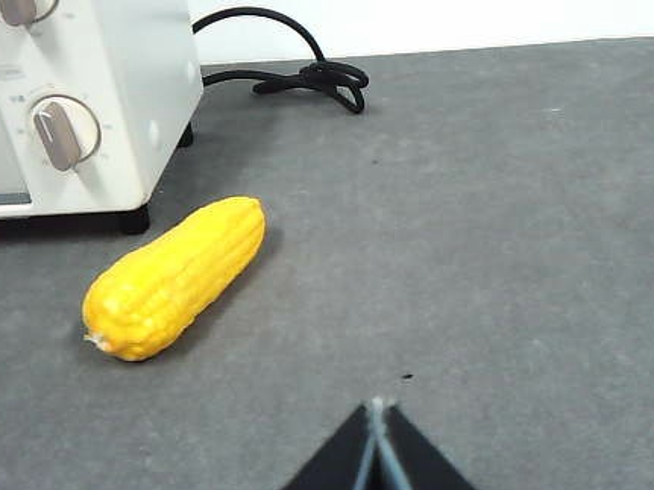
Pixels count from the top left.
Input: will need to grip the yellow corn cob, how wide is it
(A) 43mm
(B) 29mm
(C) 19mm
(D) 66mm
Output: (A) 43mm
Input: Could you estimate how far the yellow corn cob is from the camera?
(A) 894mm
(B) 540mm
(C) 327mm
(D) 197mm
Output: (C) 327mm
